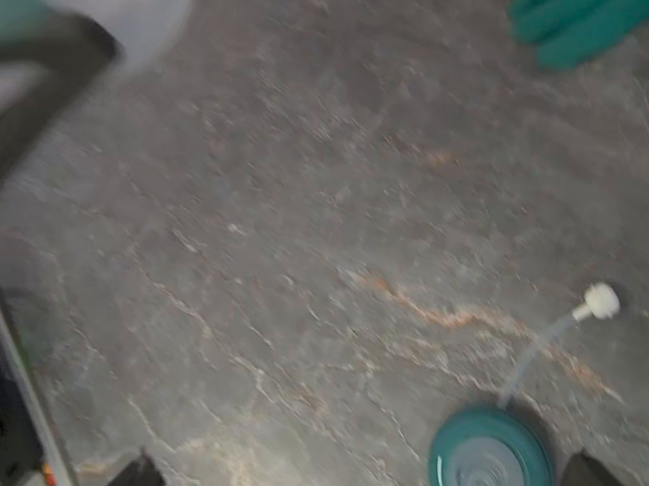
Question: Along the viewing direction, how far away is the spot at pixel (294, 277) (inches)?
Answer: 14.8 inches

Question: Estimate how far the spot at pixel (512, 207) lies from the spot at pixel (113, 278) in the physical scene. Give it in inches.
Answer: 12.8 inches

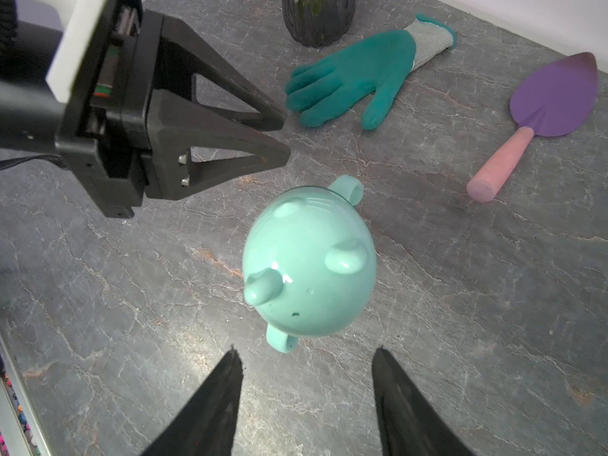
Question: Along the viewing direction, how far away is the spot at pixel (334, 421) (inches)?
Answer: 9.6 inches

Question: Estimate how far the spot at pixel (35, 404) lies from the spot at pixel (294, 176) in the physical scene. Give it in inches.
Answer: 15.1 inches

